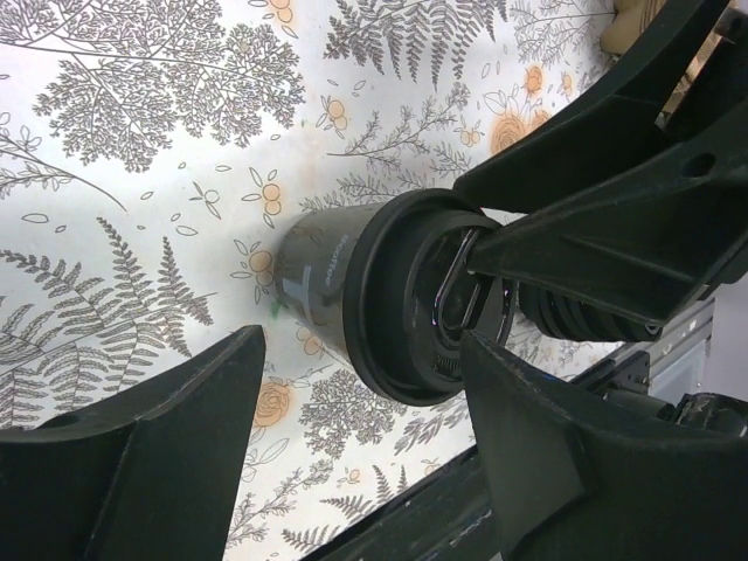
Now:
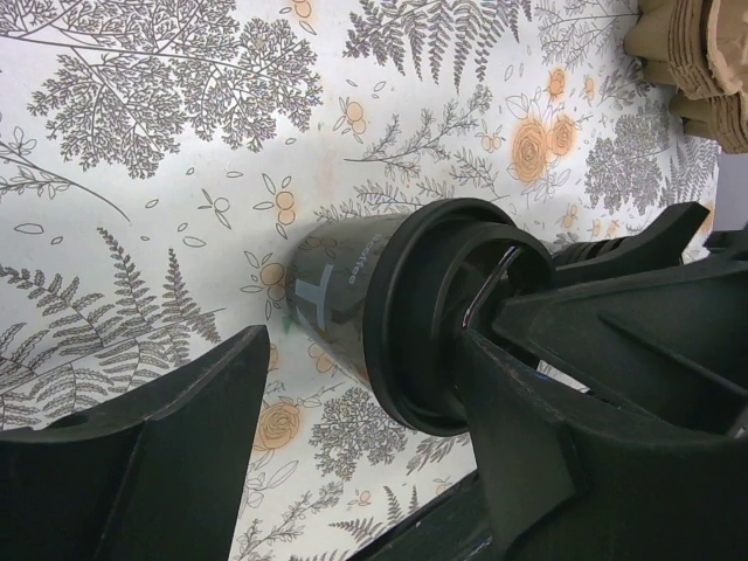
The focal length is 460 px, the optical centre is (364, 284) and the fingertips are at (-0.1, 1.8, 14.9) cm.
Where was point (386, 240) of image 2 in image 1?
[361, 229]
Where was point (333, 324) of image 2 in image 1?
[320, 307]
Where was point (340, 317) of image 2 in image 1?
[327, 300]
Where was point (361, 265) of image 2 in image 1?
[338, 253]
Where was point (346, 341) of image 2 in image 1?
[333, 323]
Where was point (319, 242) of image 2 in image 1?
[305, 231]
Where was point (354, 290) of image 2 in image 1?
[336, 275]
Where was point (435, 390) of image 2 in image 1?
[412, 366]
